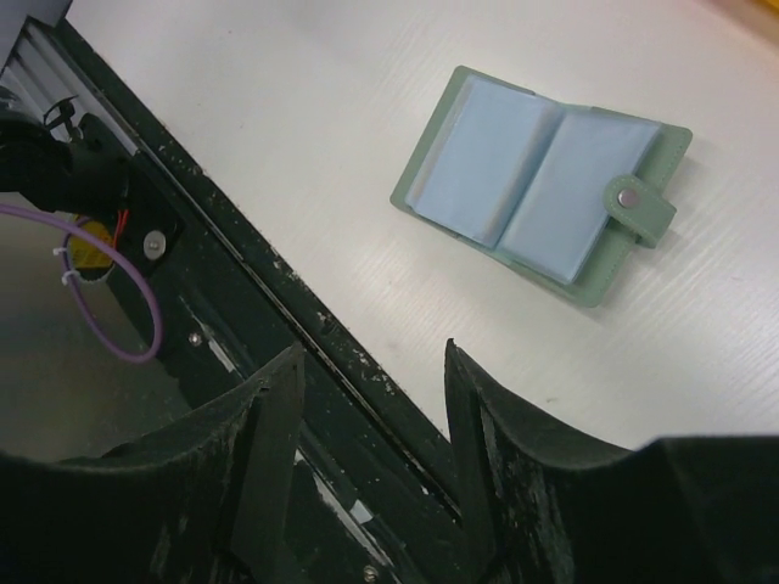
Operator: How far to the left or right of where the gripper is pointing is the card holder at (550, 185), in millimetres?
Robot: About 100 millimetres to the right, I think.
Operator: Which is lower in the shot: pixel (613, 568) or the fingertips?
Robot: Pixel (613, 568) is lower in the shot.
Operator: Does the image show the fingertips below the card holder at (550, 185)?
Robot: Yep.
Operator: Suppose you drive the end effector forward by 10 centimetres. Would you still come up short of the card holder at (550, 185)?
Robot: yep
